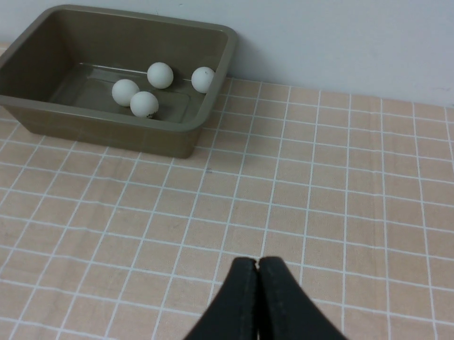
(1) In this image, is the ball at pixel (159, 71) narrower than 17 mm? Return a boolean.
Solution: False
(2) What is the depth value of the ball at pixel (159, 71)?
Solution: 0.650 m.
